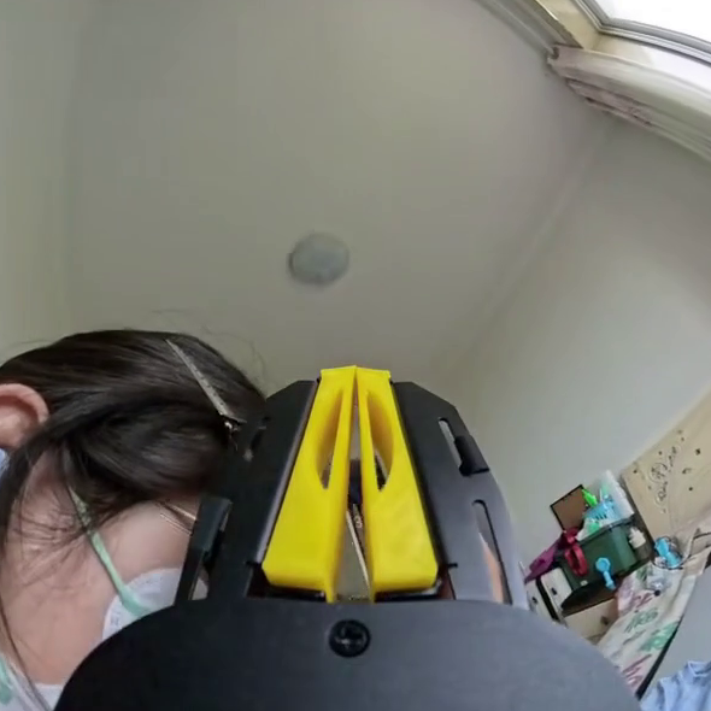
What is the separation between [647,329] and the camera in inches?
89.57

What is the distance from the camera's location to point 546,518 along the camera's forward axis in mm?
2855

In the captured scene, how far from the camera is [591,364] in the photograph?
8.997 ft

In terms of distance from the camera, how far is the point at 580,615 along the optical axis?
5.689 feet

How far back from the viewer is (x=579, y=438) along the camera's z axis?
274.8 centimetres

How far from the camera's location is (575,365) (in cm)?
289.2

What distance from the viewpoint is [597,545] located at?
2.021 meters
